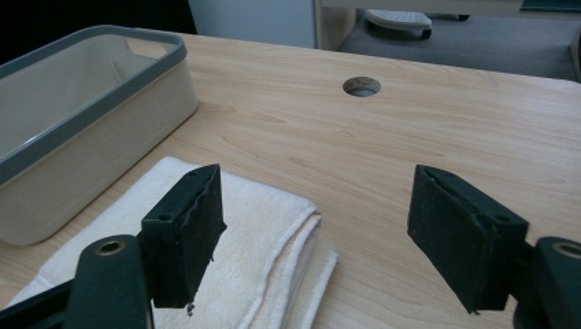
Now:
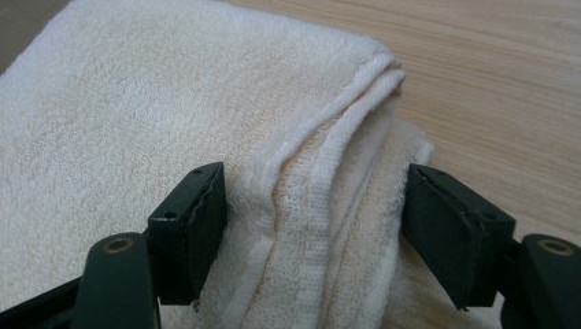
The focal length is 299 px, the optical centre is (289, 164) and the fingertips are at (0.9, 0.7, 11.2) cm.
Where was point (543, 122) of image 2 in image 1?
[395, 243]
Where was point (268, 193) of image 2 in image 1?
[265, 274]
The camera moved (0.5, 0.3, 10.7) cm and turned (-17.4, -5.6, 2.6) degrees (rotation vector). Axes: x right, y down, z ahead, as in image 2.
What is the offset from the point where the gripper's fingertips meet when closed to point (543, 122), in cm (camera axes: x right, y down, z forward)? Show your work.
Same point in image 1: (395, 243)
Lens distortion: small
Corrected for the turn = (395, 243) rotated by (17.4, 5.6, -2.6) degrees = (427, 146)
Disparity in x = 427 - 543 = -116 px
Pixels from centre = 427 - 289 = 138 px
Depth = (focal length * move right - pixels from centre * move ahead) / disparity = (299 * 0.5 - 138 * 10.7) / (-116) = (149.5 - 1476.6) / (-116) = -1327.1 / (-116) = 11.4 cm
Right of the camera = (x - centre x) * depth / focal length = (543 - 289) * 11.4 / 299 = 9.7 cm
Down from the camera = (y - centre y) * depth / focal length = (122 - 164) * 11.4 / 299 = -1.6 cm
Offset = (right, down, depth) - fingertips = (9.7, -1.6, 11.4) - (0.9, 0.7, 11.2) = (8.8, -2.3, 0.2) cm
Would the fingertips close on that exact spot? no
